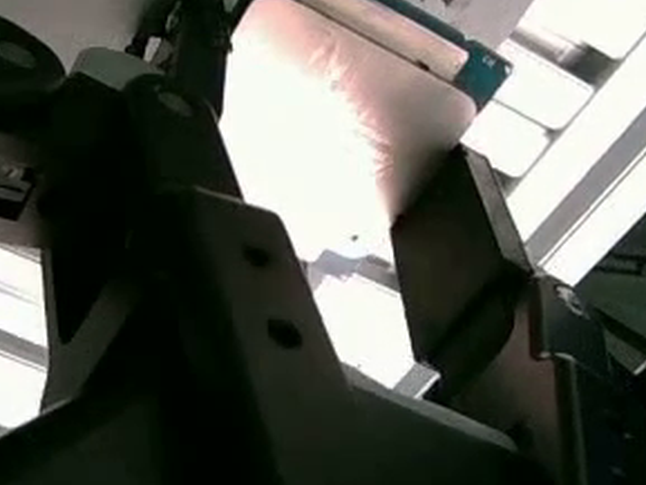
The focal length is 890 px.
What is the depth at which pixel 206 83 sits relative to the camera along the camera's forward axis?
124 millimetres

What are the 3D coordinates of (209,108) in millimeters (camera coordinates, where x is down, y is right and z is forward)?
(-18, -15, 117)

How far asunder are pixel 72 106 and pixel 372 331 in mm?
174

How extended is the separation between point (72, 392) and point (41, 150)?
0.105 ft

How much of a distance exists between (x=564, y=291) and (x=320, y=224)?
48 millimetres

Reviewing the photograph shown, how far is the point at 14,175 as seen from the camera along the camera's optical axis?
106 millimetres

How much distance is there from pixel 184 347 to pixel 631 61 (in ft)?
0.56

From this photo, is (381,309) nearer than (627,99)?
No

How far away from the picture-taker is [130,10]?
19.7 cm

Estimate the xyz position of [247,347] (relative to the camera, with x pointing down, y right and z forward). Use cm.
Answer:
(0.9, -0.7, 7.8)

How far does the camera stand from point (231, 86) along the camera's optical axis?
0.14 m

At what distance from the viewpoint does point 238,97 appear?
0.469 ft

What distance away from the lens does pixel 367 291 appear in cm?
26.1

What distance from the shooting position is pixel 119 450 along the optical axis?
0.240 ft

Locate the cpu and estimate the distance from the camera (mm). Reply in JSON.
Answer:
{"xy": [338, 99], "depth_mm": 145}

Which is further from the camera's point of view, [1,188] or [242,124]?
[242,124]

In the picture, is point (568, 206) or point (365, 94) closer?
point (365, 94)

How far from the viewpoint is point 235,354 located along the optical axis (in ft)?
0.25
